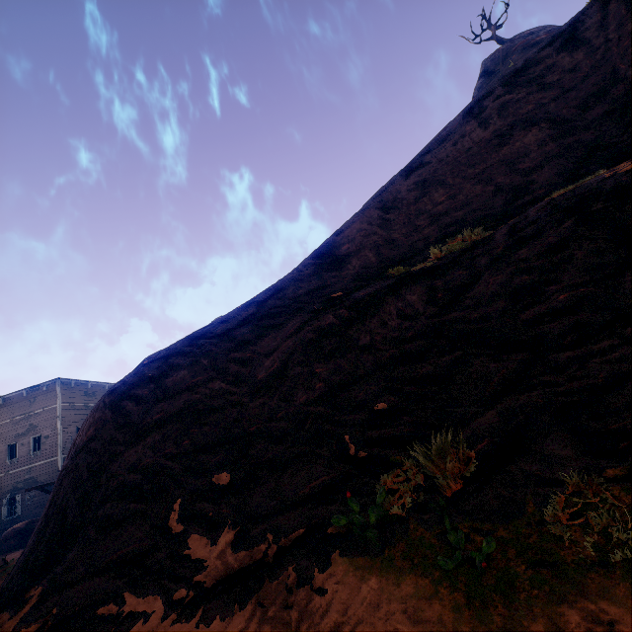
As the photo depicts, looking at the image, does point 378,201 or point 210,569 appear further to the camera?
point 378,201

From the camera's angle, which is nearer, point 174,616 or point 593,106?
point 174,616

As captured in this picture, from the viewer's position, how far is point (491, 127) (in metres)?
10.9

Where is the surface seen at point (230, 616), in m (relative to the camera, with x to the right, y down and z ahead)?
(-0.86, 3.02, 3.17)

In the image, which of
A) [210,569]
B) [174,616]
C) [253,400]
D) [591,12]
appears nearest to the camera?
[174,616]

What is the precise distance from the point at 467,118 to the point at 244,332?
37.9ft

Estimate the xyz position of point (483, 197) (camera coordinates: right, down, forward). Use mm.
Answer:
(5276, -3720, 9961)

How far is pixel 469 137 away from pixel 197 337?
471 inches

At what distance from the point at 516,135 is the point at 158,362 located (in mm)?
13539

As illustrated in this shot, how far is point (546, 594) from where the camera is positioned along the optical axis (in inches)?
89.5

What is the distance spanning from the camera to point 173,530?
15.7 ft

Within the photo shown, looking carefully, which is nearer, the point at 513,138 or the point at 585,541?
the point at 585,541

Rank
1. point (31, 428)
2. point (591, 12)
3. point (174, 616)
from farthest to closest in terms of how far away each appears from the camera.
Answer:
point (31, 428), point (591, 12), point (174, 616)

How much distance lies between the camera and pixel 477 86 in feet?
64.3

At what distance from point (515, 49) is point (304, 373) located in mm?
23120

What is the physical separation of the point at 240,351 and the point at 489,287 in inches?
249

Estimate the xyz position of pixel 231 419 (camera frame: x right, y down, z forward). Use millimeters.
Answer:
(-1815, 2218, 6793)

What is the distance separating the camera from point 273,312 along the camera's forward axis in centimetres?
992

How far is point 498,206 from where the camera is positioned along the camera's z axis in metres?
9.36

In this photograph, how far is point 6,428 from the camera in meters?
25.4

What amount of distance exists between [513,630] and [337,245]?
10.7 meters

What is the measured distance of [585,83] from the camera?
31.5 feet

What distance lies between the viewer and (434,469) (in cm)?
369
